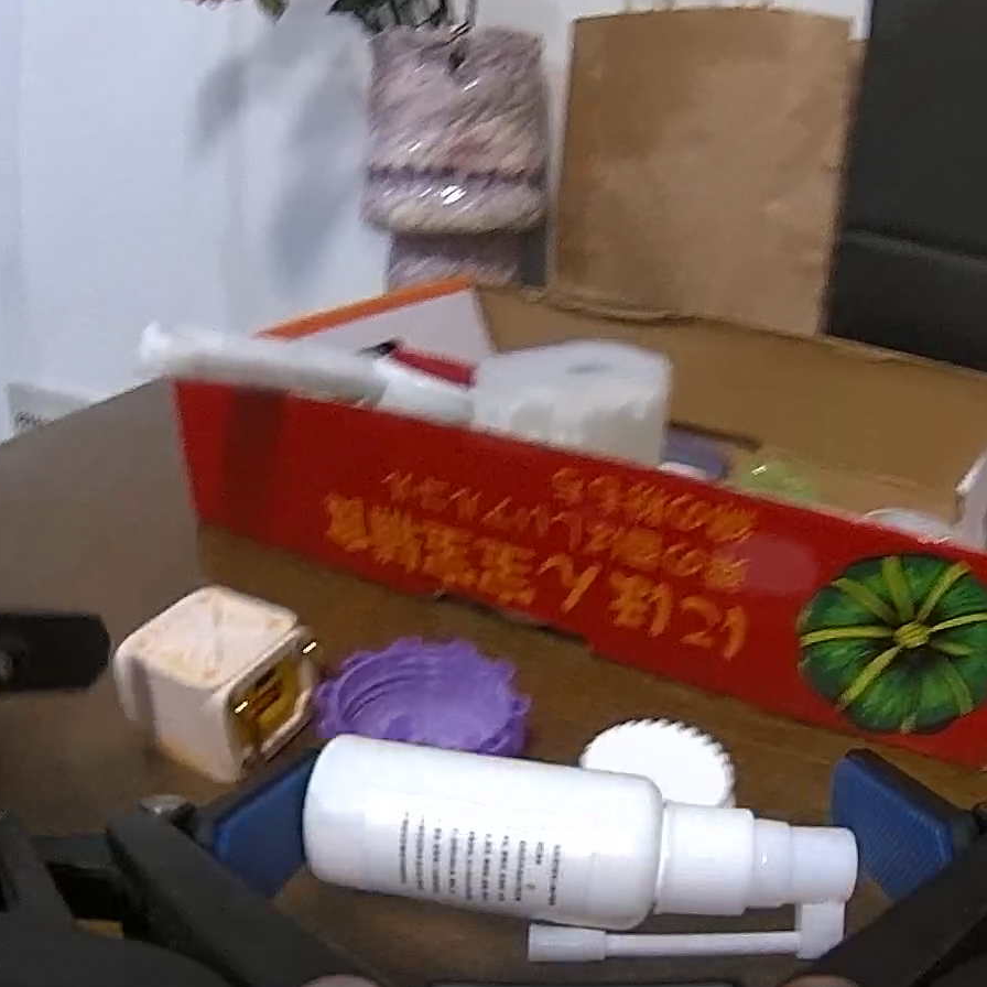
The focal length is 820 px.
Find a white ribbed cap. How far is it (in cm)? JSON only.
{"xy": [660, 755], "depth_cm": 20.2}
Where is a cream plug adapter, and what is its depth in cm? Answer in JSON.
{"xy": [214, 666], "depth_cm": 19.3}
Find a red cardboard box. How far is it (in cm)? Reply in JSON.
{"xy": [583, 540], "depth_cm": 24.4}
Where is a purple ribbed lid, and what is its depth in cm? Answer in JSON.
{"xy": [423, 694], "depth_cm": 21.0}
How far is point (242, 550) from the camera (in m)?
0.311
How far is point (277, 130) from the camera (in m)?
0.669
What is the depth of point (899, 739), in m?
0.227
